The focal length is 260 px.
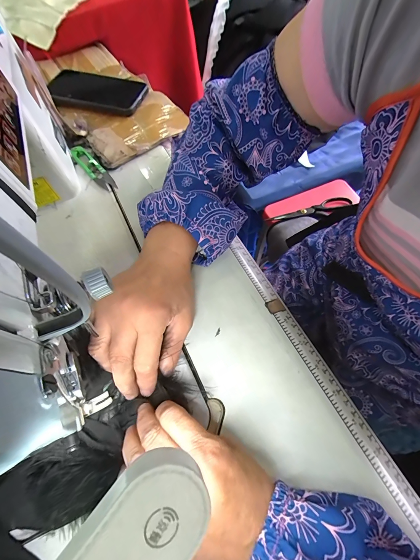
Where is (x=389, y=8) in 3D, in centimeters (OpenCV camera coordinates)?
(11.2, -16.9, 16.0)

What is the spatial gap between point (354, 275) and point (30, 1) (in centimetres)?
79.8

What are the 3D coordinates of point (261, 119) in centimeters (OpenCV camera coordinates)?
(5.1, -15.8, 25.3)

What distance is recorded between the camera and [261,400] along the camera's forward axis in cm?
22.7

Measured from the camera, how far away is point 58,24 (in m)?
0.468

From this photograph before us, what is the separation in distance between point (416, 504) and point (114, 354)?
10.19 inches

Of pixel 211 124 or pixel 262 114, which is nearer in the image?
pixel 262 114

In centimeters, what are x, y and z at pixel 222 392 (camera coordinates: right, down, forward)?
(1.1, 10.1, 23.1)

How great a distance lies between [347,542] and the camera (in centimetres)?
14.0

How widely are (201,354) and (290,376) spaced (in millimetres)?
84

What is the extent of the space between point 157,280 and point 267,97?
0.669ft

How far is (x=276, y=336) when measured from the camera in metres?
0.250

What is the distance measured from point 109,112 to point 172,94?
36.3 centimetres

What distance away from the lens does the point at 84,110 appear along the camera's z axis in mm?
419

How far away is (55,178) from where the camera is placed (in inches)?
12.39

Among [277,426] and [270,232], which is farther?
[270,232]

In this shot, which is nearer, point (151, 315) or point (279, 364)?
point (151, 315)

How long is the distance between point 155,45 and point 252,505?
802 mm

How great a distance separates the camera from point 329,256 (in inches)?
17.67

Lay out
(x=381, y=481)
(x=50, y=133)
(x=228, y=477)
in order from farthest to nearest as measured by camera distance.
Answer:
(x=50, y=133) > (x=381, y=481) > (x=228, y=477)

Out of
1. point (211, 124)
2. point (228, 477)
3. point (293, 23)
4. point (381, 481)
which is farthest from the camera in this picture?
point (211, 124)

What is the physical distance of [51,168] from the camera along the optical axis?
0.304 m

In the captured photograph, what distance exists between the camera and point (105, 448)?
0.634 ft
